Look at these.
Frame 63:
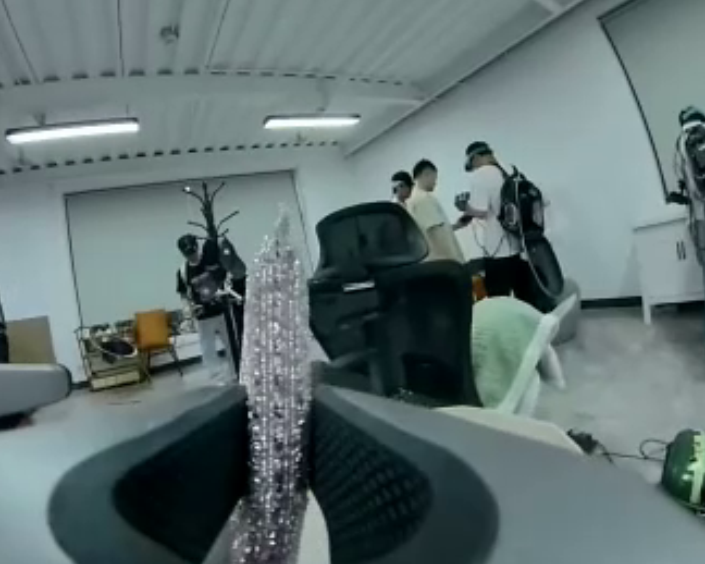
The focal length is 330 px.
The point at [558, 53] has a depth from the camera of 2.55 m.
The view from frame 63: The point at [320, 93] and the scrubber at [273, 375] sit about 3.46 m from each other.
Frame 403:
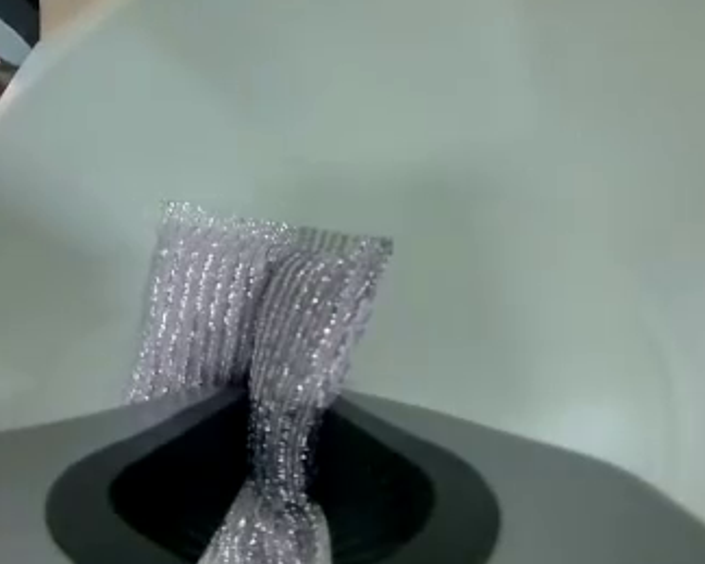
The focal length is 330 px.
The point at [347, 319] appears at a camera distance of 0.10 m.
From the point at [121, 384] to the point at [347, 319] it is 0.09 m.
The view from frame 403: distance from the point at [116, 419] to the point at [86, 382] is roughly 0.06 m
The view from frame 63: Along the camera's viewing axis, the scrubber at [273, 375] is 0.09 m out.
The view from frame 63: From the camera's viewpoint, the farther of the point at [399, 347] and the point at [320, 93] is the point at [320, 93].
